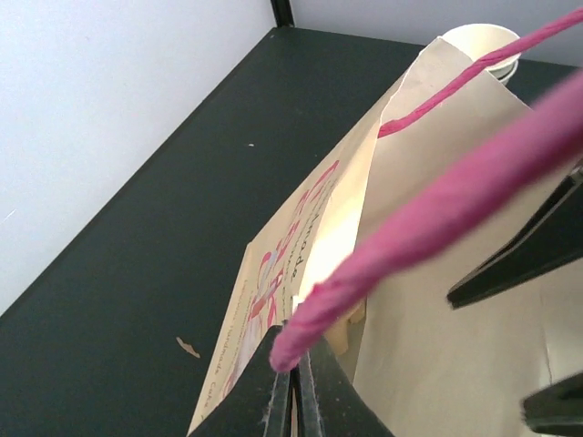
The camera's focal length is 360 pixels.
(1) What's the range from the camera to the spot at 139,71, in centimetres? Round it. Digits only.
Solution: 56
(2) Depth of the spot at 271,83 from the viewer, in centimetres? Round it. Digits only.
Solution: 65
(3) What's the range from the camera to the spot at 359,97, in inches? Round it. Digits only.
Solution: 23
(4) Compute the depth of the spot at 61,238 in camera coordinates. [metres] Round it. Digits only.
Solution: 0.55
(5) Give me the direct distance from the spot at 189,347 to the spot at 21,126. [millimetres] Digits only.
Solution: 356
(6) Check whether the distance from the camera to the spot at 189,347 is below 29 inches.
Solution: yes
